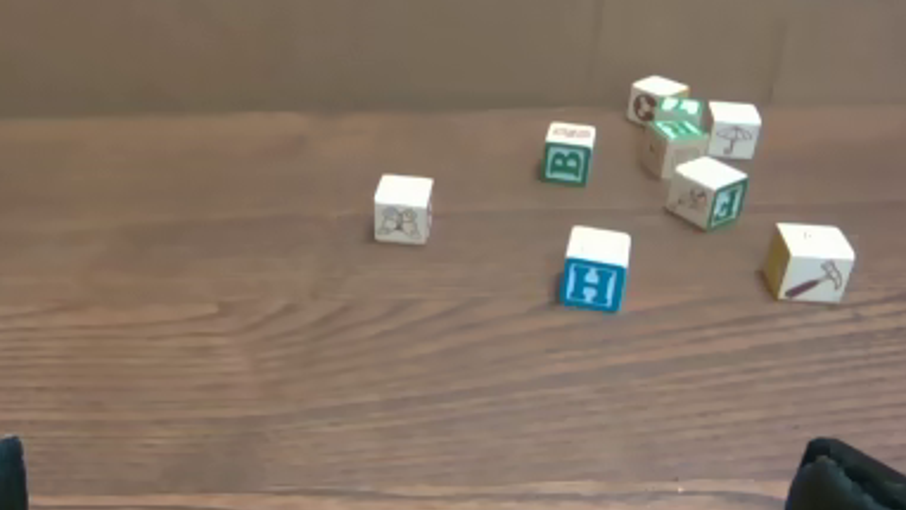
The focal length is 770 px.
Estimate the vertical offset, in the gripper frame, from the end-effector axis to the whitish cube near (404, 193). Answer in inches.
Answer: Down 4.5 in.
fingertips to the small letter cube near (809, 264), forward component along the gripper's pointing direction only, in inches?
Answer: 10.4 in.
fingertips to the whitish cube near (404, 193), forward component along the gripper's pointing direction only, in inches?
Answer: 13.1 in.
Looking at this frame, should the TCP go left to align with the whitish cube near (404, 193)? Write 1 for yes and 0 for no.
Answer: 0
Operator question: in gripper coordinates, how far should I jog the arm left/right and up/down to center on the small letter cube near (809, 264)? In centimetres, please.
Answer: Right 21.8 cm and down 12.3 cm.
